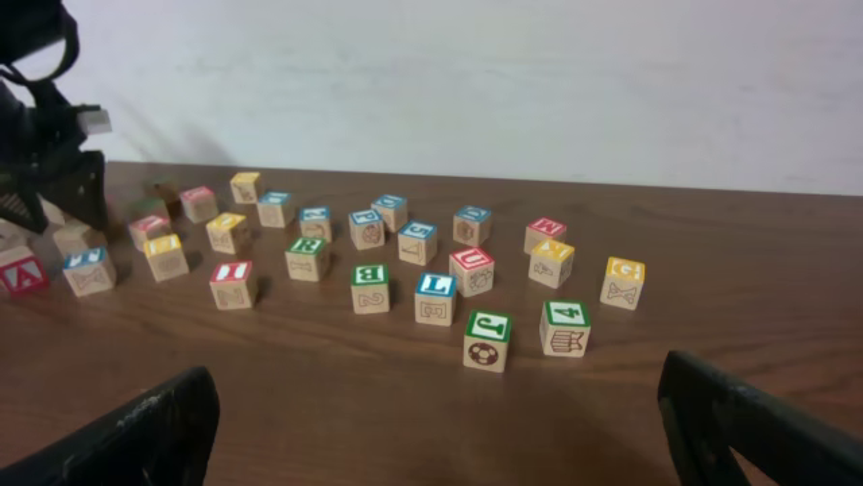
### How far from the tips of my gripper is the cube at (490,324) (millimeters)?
227

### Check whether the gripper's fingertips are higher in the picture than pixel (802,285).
no

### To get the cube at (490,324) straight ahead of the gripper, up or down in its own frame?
down

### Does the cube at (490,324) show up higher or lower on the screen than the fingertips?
higher

